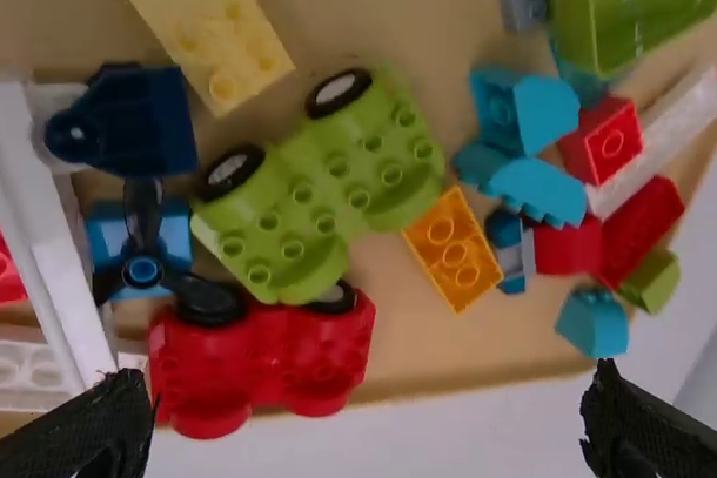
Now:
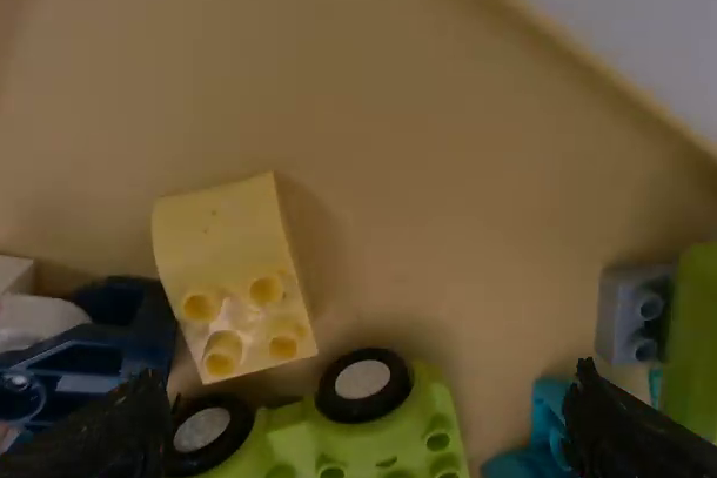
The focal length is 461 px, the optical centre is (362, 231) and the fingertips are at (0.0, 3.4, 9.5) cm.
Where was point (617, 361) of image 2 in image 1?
[520, 24]
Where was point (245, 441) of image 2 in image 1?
[263, 161]
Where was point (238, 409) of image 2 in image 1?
[250, 151]
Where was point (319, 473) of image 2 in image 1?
[328, 170]
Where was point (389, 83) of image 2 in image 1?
out of view
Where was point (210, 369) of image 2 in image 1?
[218, 96]
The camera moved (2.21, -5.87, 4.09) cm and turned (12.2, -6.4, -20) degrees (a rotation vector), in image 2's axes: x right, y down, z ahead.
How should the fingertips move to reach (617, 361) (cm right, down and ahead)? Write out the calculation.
Same point in image 1: (520, 24)
Lens distortion: small
Corrected for the turn = (520, 24) rotated by (-12.2, 6.4, 20) degrees = (614, 197)
Shift in y = 197 − 361 = -164 px
Pixels from centre = 197 − 231 = -34 px
Depth = (focal length × move down − pixels from centre × move ahead) / shift = (461 × (-5.87) − (-34) × 4.09) / (-164) = (-2706.07 − (-139.06)) / (-164) = -2567.01 / (-164) = 15.7 cm
Right of the camera = (x − centre x) × depth / focal length = (617 − 362) × 15.7 / 461 = 8.7 cm
Down from the camera = (y − centre y) × depth / focal length = (361 − 231) × 15.7 / 461 = 4.4 cm
From the fingertips = (right, down, depth) − fingertips = (8.7, 4.4, 15.7) − (0.0, 3.4, 9.5) = (8.7, 1.0, 6.2) cm
Between the fingers? no
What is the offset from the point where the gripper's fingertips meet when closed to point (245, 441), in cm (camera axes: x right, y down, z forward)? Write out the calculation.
Same point in image 1: (263, 161)
Lens distortion: small
Corrected for the turn = (263, 161) rotated by (-12.2, 6.4, 20) degrees = (328, 238)
Shift in y = 238 − 441 = -203 px
Pixels from centre = 238 − 231 = 7 px
Depth = (focal length × move down − pixels from centre × move ahead) / shift = (461 × (-5.87) − 7 × 4.09) / (-203) = (-2706.07 − 28.63) / (-203) = -2734.7 / (-203) = 13.5 cm
Right of the camera = (x − centre x) × depth / focal length = (245 − 362) × 13.5 / 461 = -3.4 cm
Down from the camera = (y − centre y) × depth / focal length = (441 − 231) × 13.5 / 461 = 6.1 cm
From the fingertips = (right, down, depth) − fingertips = (-3.4, 6.1, 13.5) − (0.0, 3.4, 9.5) = (-3.4, 2.7, 4.0) cm
Between the fingers? no
